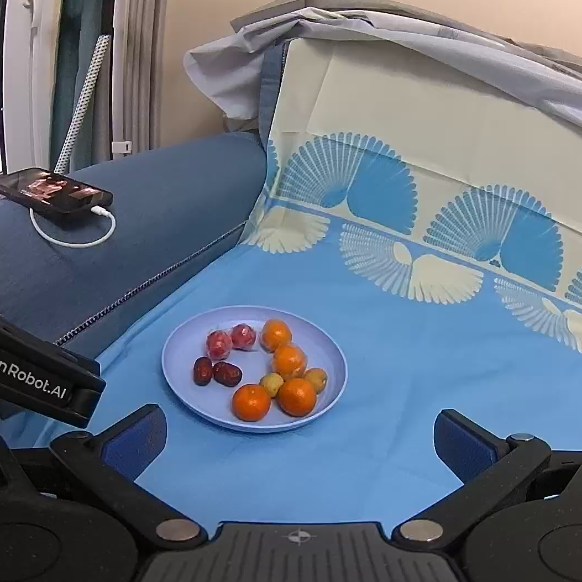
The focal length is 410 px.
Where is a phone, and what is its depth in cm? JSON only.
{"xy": [53, 195], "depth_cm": 38.2}
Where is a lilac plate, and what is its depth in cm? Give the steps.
Location: (210, 400)
Edges: (163, 369), (346, 369)
Apparent span = 346 - 163 = 183 px
True span ≈ 19.7 cm
Distance from the camera = focal length * true span / apparent span = 410 * 19.7 / 183 = 44.1 cm
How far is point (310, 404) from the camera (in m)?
0.395
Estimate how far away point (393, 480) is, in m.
0.353
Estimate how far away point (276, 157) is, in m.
0.766
